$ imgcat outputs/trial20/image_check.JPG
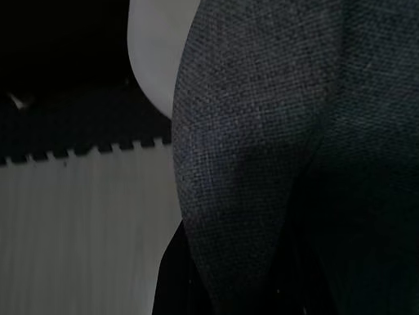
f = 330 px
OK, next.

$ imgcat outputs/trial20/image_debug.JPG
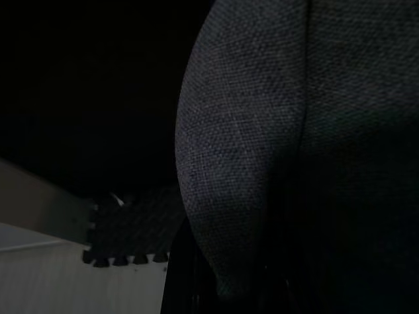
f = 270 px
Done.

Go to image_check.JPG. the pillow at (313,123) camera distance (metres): 0.06
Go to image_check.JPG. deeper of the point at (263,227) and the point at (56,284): point at (56,284)
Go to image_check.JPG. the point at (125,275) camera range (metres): 0.74
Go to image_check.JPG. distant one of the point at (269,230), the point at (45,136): point at (45,136)
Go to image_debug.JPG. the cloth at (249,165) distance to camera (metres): 0.06
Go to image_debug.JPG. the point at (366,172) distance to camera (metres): 0.07
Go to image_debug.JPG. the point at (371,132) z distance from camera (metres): 0.06
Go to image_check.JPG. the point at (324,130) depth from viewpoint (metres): 0.07
